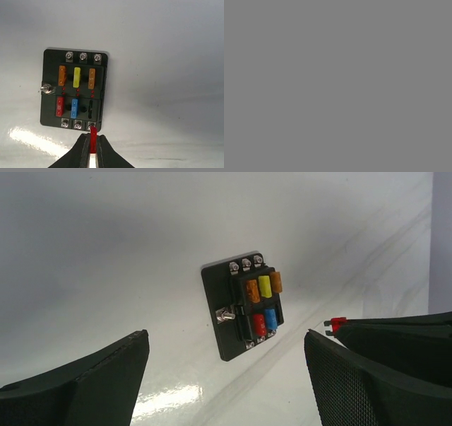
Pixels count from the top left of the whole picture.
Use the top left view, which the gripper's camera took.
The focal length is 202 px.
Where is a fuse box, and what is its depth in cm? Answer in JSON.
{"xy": [74, 90], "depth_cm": 19.6}
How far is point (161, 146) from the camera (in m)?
0.212
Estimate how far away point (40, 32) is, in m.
0.211
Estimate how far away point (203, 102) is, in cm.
19.9
